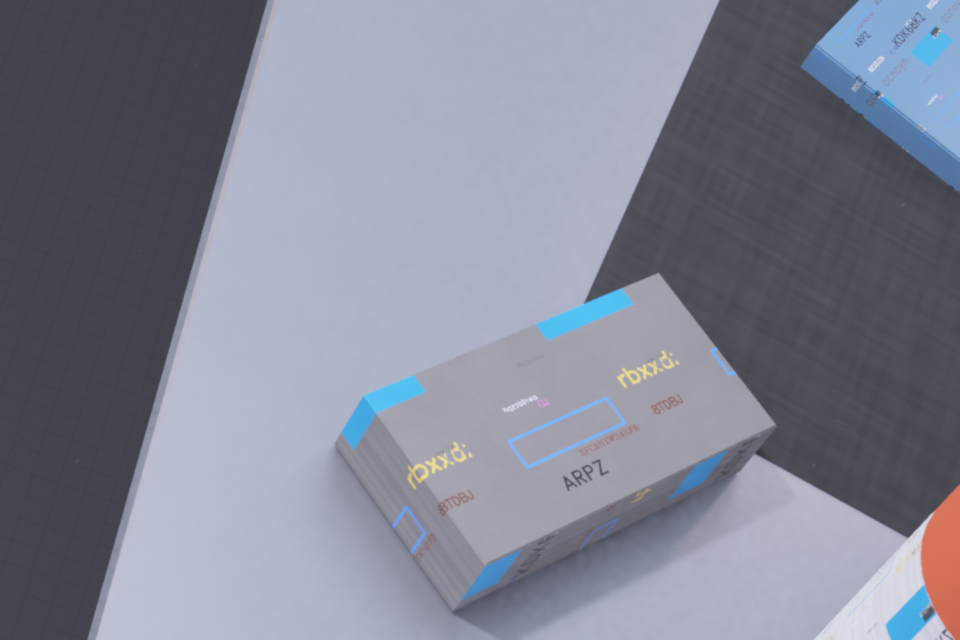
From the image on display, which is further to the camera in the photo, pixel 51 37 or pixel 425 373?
pixel 51 37

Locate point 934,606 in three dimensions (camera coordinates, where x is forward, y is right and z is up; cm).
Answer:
(98.9, 16.3, -10.3)

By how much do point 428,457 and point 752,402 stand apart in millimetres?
161

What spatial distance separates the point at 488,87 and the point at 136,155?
996mm

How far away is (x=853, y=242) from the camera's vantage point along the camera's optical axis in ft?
4.319

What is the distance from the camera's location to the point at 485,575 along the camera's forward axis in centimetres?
108.7

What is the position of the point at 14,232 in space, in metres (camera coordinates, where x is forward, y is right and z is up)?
(2.148, -0.362, 0.068)

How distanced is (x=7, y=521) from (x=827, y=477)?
0.919 meters

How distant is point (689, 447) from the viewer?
1151mm

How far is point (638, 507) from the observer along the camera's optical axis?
1.147 metres

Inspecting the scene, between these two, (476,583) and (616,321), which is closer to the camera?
(476,583)

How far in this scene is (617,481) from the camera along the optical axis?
1.125 meters

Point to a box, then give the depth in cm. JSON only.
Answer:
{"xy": [552, 438], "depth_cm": 112.6}

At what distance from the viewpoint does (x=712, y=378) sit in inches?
46.40

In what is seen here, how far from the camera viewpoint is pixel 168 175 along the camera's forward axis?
224.1cm

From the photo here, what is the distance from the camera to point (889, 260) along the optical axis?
51.91 inches

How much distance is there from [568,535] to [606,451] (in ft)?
0.134

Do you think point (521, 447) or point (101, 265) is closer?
point (521, 447)
